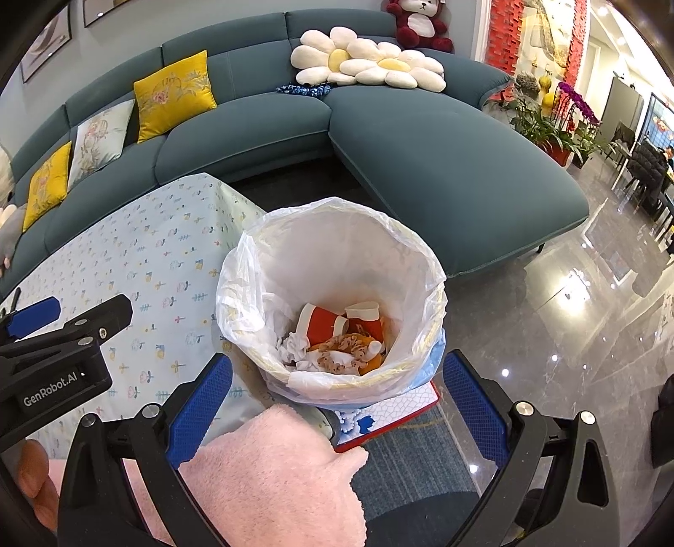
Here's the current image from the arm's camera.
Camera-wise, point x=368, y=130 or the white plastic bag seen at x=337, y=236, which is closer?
white plastic bag seen at x=337, y=236
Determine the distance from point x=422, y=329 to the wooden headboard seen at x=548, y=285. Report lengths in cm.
Not in view.
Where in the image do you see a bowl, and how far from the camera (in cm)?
No bowl in this image.
